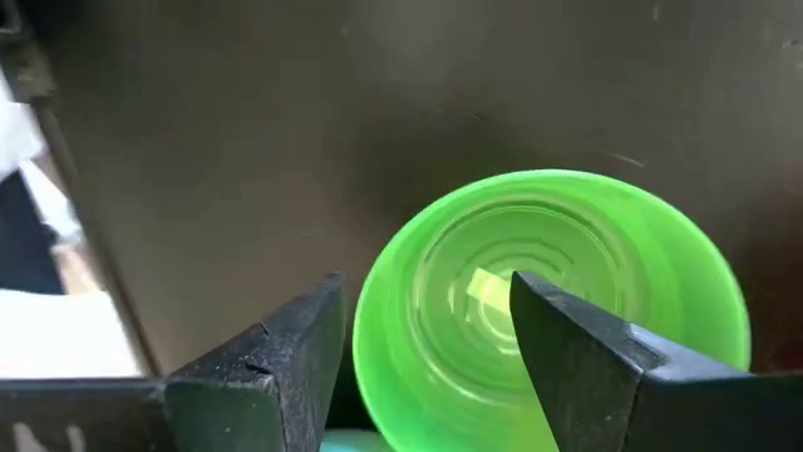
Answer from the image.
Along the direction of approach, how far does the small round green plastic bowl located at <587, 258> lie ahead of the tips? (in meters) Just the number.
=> 0.049
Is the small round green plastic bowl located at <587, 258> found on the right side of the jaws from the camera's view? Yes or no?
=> Yes.
